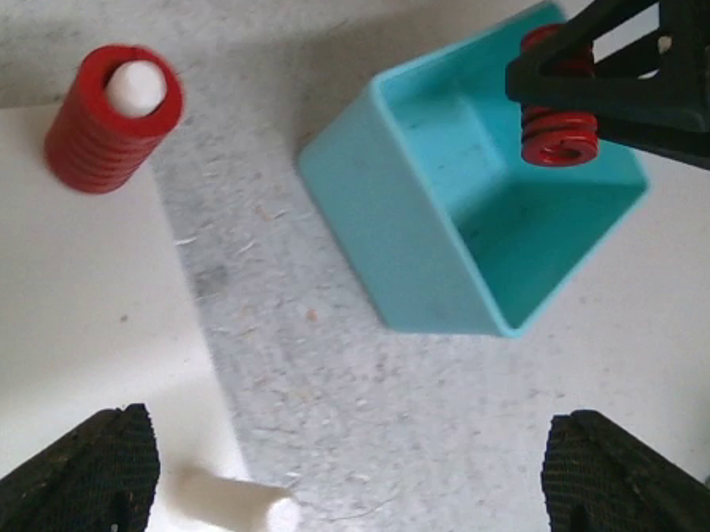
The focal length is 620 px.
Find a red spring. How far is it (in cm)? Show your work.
Location: (94, 148)
Edge pixels: (67, 97), (158, 142)
Span in pixels = √((158 − 67)² + (142 − 97)²) = 102 px
True span ≈ 2.7 cm
Depth = focal length × true span / span in pixels = 620 × 2.7 / 102 = 16.4 cm
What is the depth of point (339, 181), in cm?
25.8
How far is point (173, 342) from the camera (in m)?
0.211
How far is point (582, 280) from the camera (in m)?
0.377
